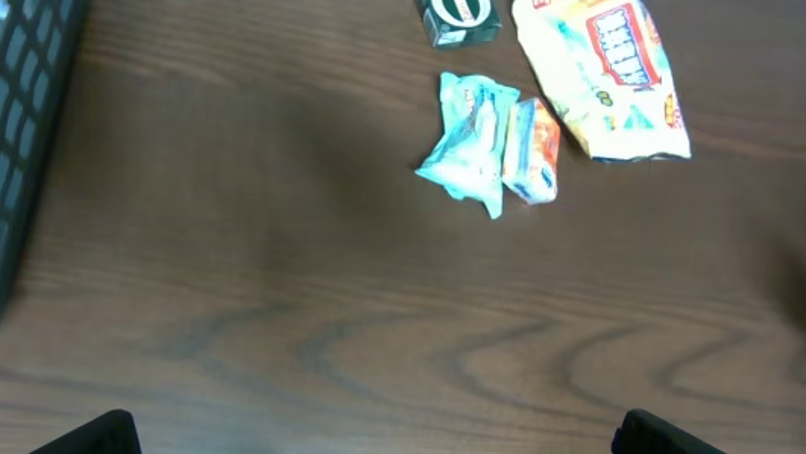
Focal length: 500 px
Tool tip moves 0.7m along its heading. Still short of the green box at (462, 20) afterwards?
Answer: no
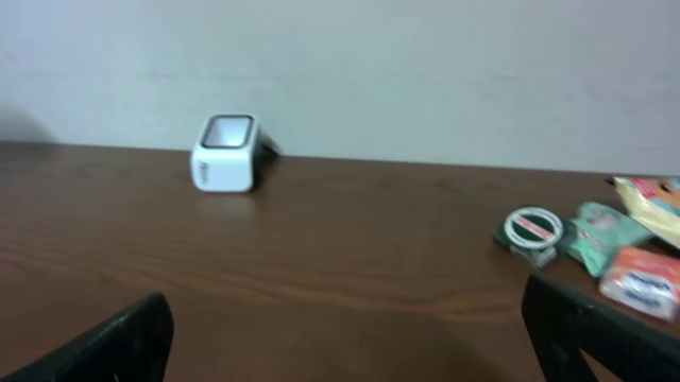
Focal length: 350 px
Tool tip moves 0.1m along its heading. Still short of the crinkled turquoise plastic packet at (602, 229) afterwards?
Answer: yes
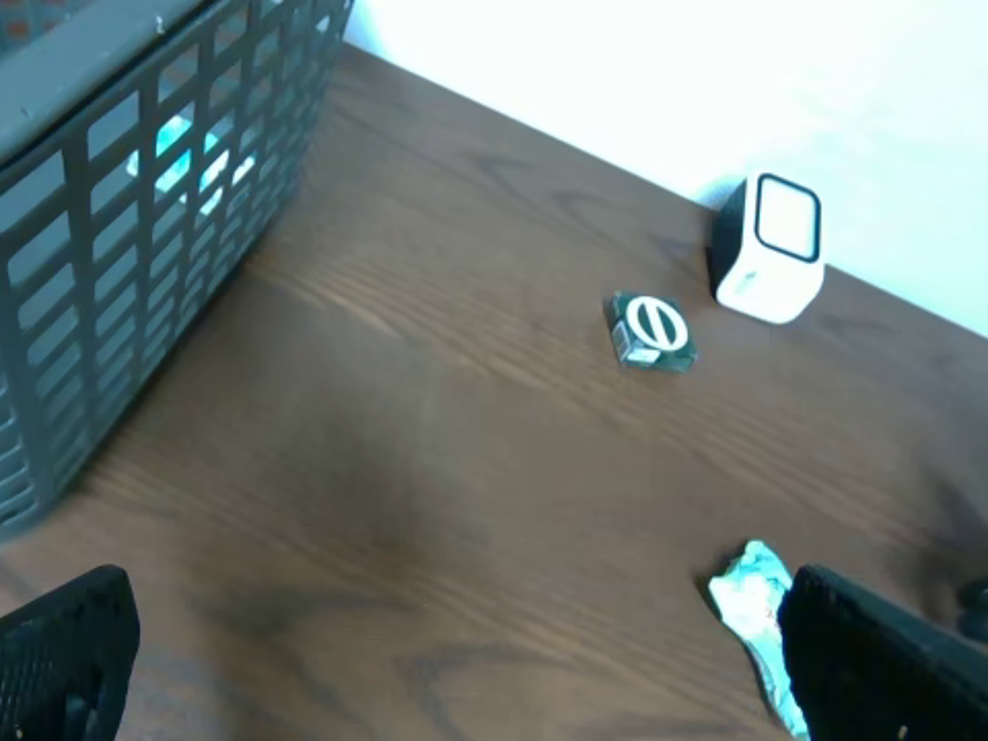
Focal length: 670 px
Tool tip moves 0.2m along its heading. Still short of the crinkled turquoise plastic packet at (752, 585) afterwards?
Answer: yes
